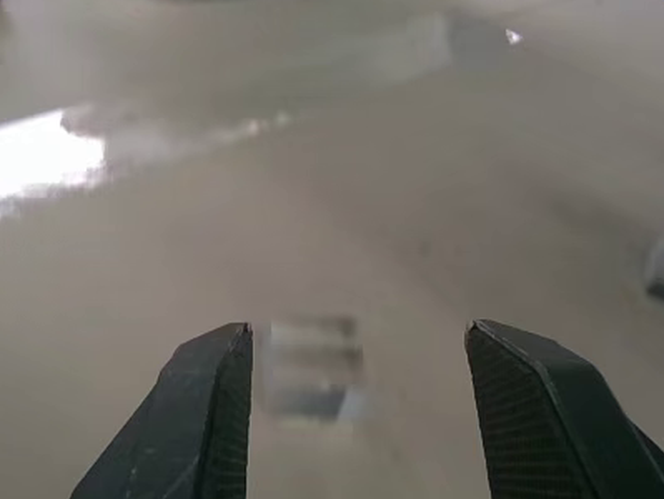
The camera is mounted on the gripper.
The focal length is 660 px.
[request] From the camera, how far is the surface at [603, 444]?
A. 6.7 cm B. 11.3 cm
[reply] A.
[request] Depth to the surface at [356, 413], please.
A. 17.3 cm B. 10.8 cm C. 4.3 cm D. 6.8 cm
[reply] A.
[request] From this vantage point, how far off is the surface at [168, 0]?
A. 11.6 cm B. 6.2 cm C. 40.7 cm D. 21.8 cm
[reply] C.
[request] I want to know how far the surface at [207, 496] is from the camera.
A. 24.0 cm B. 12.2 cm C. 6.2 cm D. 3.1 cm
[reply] C.
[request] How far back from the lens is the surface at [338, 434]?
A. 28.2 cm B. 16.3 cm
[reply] B.
